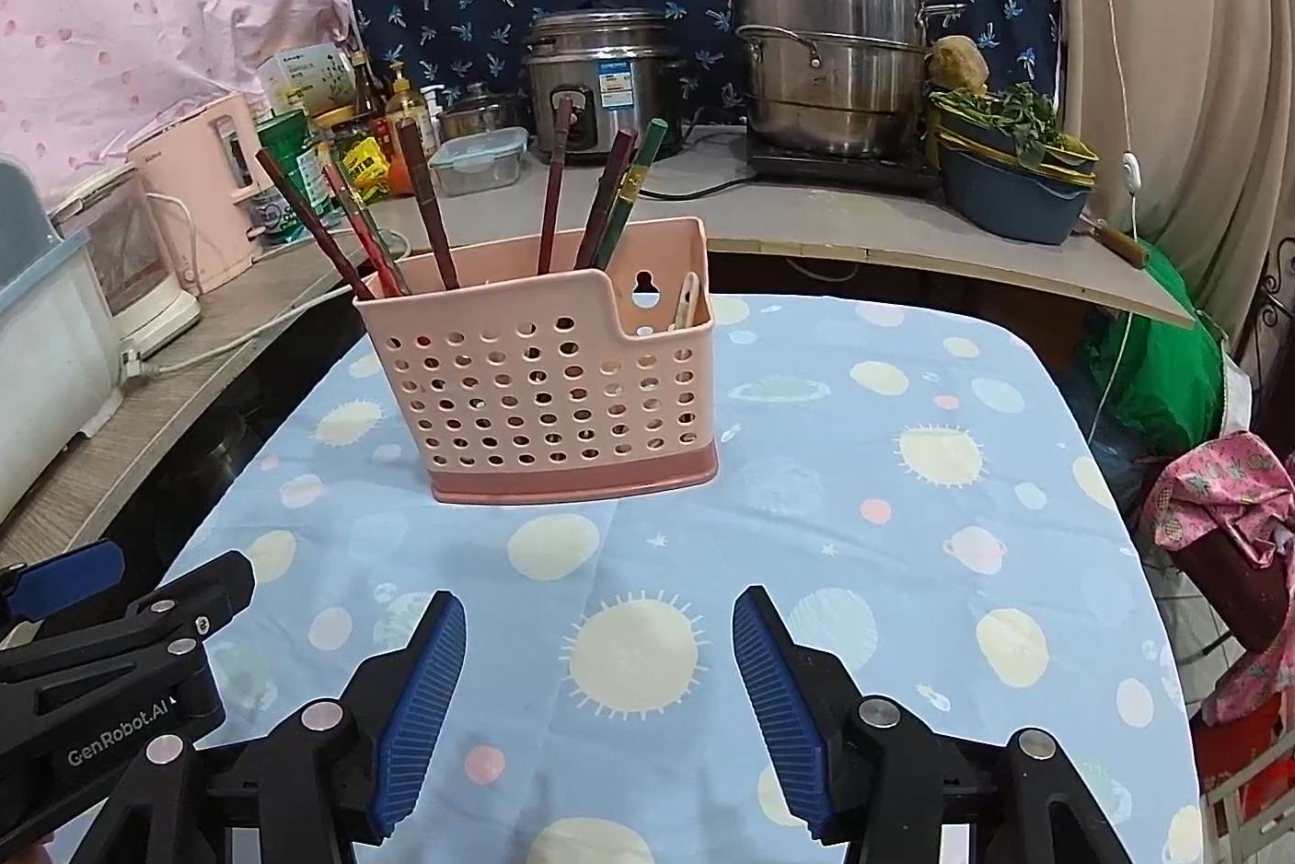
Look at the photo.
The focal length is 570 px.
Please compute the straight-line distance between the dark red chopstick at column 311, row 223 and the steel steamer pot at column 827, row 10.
about 66.4 cm

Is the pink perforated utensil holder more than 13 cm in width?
yes

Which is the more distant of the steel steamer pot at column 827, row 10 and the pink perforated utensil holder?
the steel steamer pot

